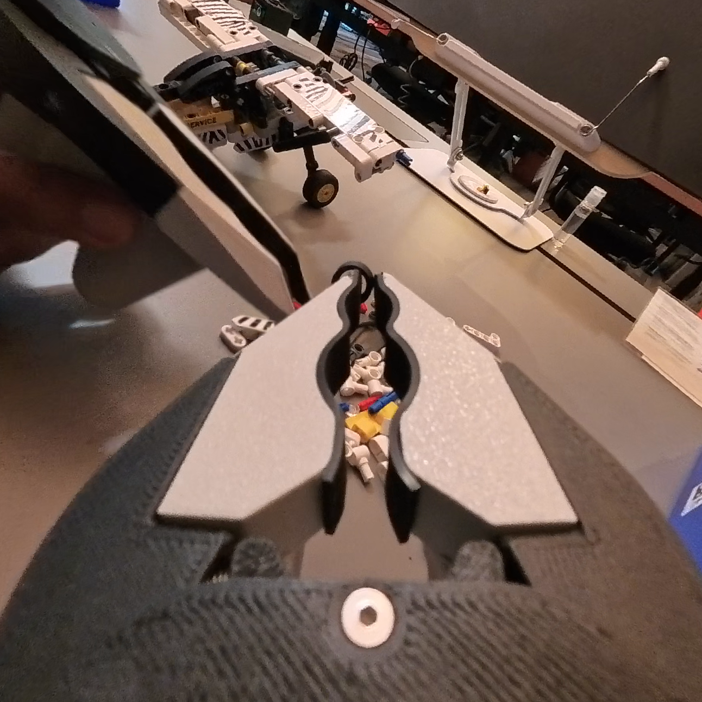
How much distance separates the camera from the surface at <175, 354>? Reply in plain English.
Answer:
Estimated at 20.8 cm.
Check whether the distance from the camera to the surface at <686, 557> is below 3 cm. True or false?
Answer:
false
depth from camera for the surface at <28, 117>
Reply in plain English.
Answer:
Looks like 13.8 cm.
